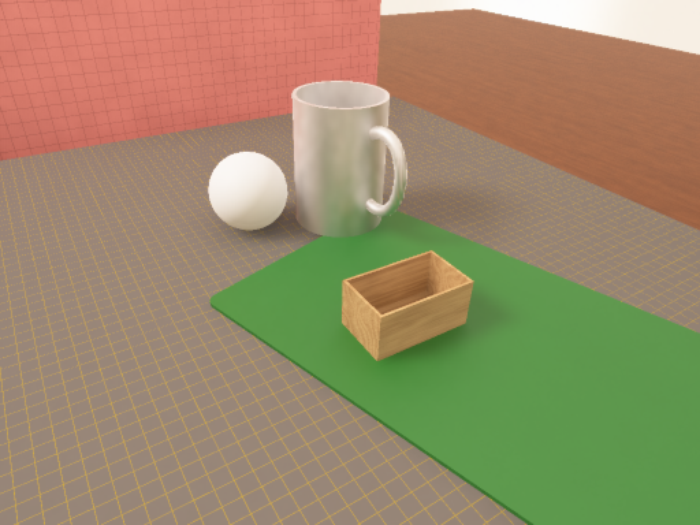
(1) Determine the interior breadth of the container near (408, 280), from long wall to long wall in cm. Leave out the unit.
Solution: 4.0
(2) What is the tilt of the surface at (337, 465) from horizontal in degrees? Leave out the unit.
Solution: 0
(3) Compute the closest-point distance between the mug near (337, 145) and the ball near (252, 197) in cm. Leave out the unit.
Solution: 0.7
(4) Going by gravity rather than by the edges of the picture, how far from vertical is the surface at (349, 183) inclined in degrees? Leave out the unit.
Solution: 0
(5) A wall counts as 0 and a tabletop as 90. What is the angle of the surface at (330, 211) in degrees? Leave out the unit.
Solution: 0
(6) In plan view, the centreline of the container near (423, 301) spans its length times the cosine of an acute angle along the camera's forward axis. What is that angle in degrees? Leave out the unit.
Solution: 57
